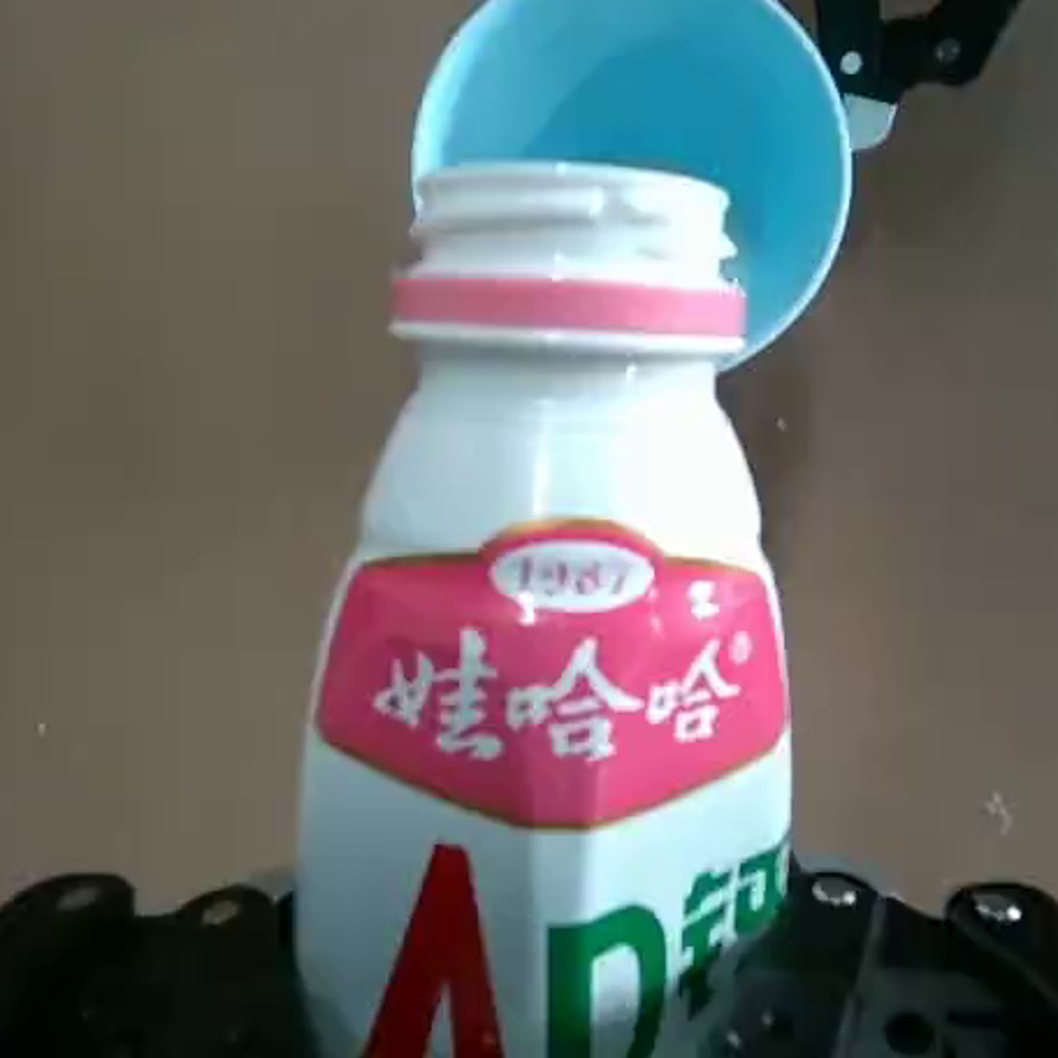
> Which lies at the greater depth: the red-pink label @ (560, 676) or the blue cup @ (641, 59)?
blue cup
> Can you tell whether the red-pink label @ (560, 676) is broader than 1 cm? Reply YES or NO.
YES
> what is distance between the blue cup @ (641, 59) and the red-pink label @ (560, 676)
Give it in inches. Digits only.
5
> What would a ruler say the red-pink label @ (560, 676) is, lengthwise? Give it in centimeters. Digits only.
5
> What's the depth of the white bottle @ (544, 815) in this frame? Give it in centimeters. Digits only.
8
